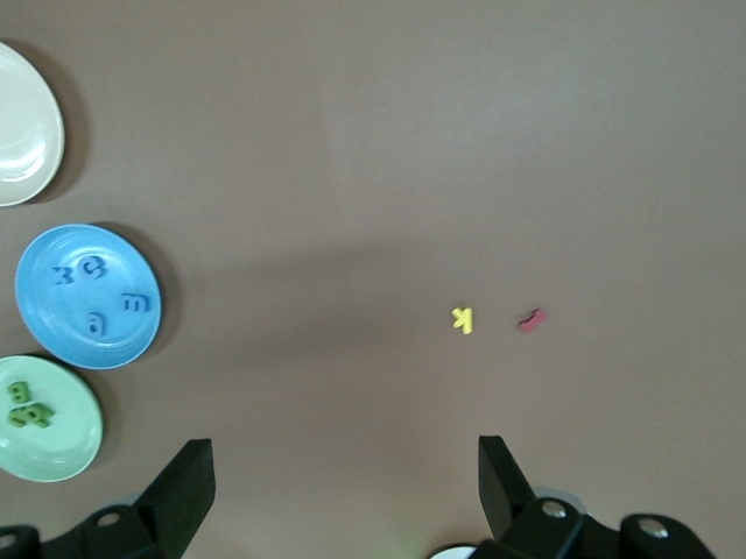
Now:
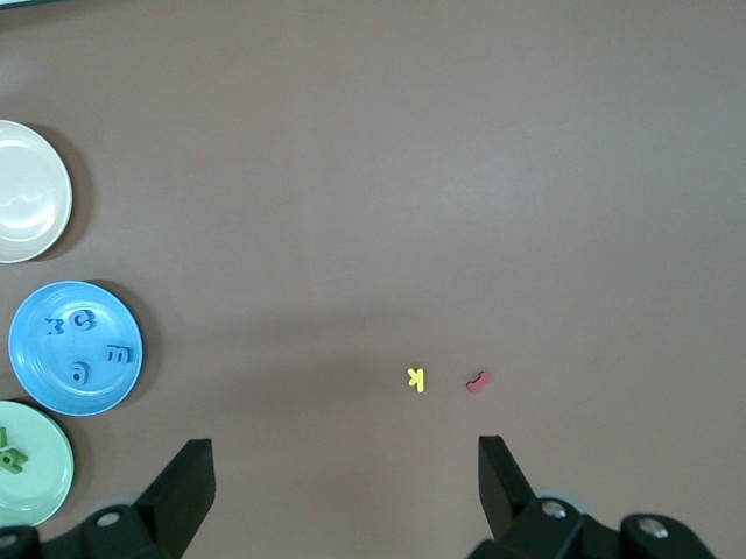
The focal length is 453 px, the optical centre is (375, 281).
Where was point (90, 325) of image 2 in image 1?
[101, 272]
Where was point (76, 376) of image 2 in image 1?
[92, 328]
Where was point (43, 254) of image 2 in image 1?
[40, 195]
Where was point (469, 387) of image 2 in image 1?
[521, 327]
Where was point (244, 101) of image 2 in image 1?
[252, 0]
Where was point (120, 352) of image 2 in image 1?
[137, 300]
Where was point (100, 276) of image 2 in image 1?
[106, 218]
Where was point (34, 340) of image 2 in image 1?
[43, 291]
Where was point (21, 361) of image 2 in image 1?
[32, 313]
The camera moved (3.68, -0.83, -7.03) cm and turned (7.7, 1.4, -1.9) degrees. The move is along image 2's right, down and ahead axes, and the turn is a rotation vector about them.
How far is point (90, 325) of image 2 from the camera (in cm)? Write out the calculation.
Same point in image 1: (101, 272)
Lens distortion: small
With the camera's turn undone = (101, 272) rotated by (-7.7, -1.4, 1.9) degrees = (84, 324)
Disparity in x = 84 - 90 = -6 px, too small to triangulate
Depth: about 65.9 cm
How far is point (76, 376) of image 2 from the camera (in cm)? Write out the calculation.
Same point in image 1: (92, 328)
Lens distortion: small
With the camera's turn undone = (92, 328) rotated by (-7.7, -1.4, 1.9) degrees = (67, 382)
Disparity in x = 67 - 76 = -9 px, too small to triangulate
Depth: about 66.7 cm
